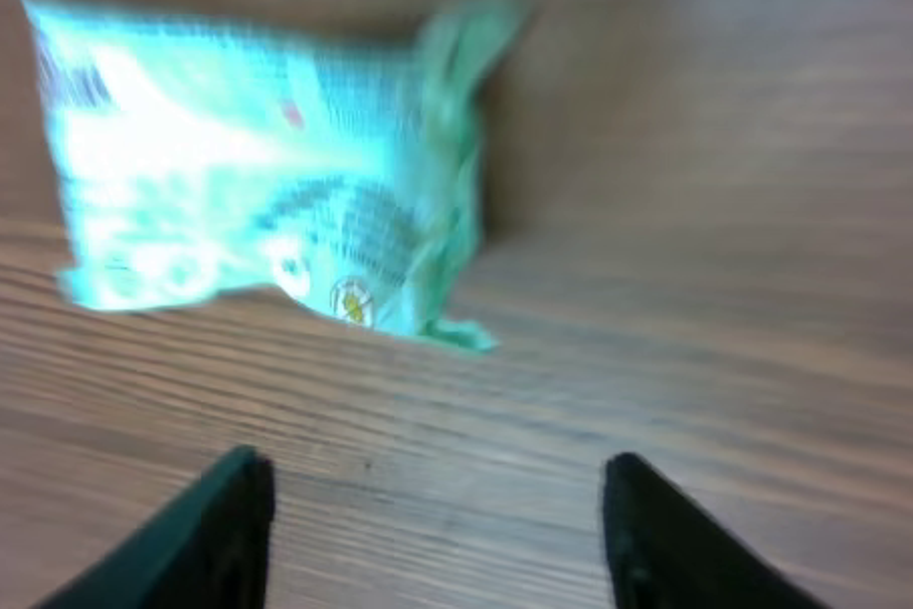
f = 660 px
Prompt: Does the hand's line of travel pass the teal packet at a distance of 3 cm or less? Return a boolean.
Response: false

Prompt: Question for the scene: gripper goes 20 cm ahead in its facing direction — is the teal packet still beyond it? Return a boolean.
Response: false

